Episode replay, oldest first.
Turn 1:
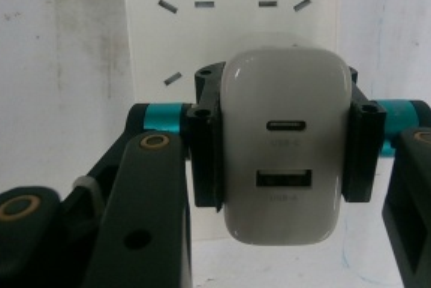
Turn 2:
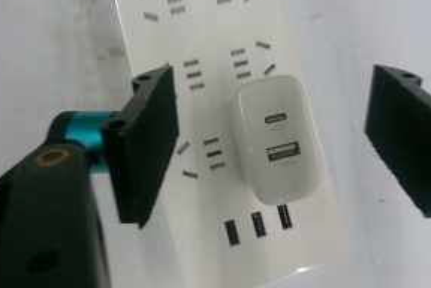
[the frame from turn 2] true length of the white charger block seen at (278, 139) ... 6.1 cm
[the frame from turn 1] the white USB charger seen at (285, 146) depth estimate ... 9.1 cm
